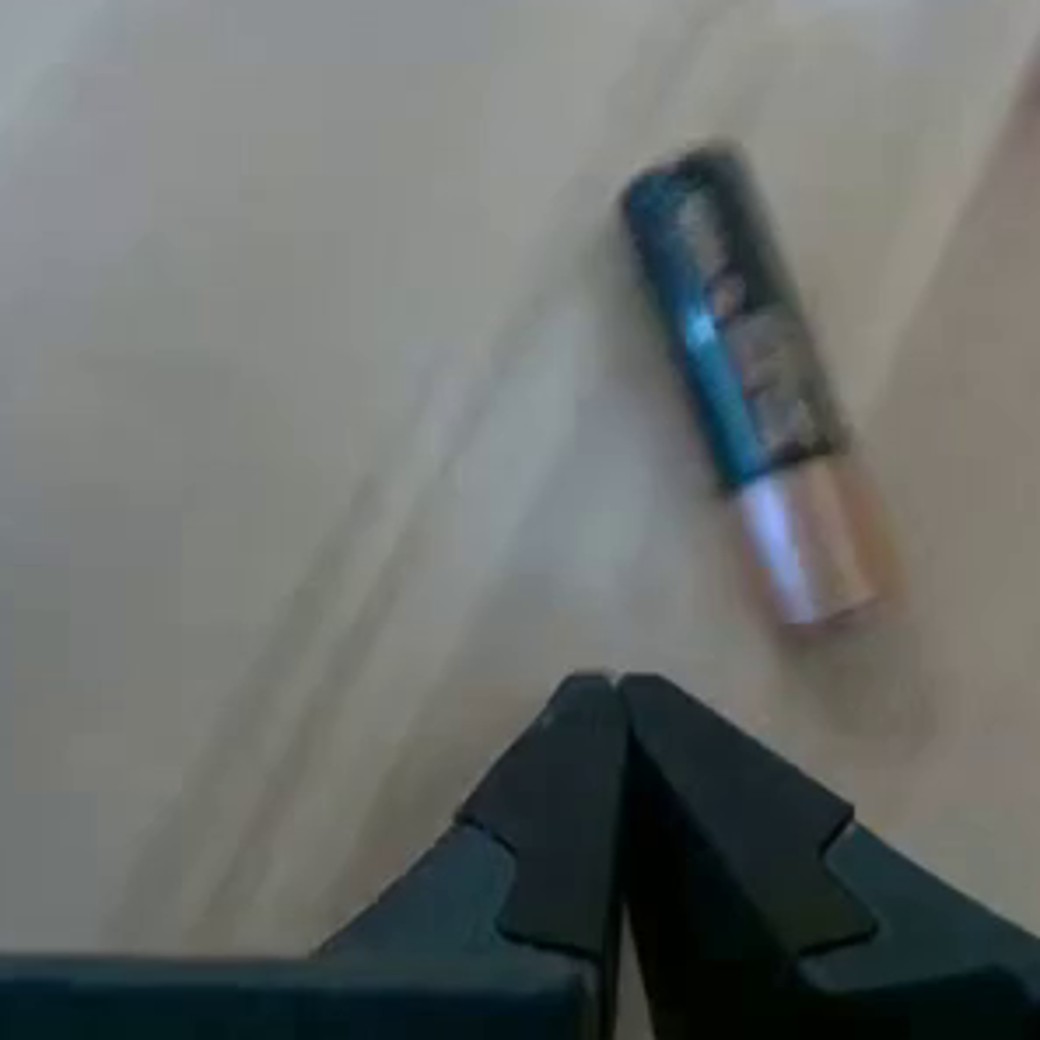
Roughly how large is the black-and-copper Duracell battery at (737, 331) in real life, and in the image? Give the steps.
Physical size ≈ 5.0 cm
Endpoints: (672, 163), (846, 614)
Size in pixels = √((846 - 672)² + (614 - 163)²) = 483 px
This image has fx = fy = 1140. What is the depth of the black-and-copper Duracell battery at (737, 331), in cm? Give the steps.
Distance from the camera = focal length · physical size / size in pixels = 1140 · 5.0 / 483 = 11.8 cm
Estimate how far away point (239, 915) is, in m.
0.103
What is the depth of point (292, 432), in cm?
11.3
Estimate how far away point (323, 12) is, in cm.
12.3
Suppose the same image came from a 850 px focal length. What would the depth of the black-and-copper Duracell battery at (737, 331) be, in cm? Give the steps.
Distance from the camera = focal length · physical size / size in pixels = 850 · 5.0 / 483 = 8.8 cm
